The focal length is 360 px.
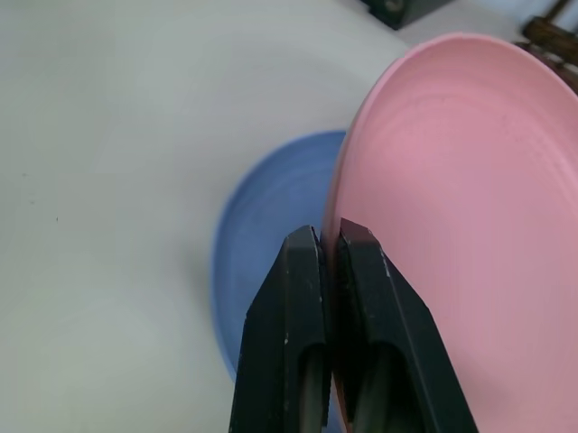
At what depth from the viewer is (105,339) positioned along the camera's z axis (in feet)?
0.51

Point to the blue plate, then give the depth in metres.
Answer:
(272, 234), 0.196 metres

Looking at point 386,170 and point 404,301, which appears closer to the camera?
point 404,301

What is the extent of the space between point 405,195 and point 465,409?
8.9cm

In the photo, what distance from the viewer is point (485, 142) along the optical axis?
16.3cm

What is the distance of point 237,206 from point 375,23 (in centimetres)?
29.1

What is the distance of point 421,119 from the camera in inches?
5.60

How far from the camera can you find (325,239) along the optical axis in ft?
0.28

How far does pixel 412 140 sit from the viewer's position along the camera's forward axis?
0.457 feet

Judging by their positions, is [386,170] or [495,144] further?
[495,144]

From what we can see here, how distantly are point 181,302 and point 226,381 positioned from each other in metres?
0.04

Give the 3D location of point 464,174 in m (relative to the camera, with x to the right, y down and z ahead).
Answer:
(0.077, -0.018, 0.155)

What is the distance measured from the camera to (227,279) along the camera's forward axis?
0.17 metres

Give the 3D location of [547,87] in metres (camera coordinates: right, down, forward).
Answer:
(0.119, -0.059, 0.163)

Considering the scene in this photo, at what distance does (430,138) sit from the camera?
0.476ft

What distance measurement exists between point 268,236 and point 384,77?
0.11 m

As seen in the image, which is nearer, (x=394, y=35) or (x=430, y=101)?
(x=430, y=101)

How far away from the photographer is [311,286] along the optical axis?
0.07m

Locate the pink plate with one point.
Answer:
(452,226)
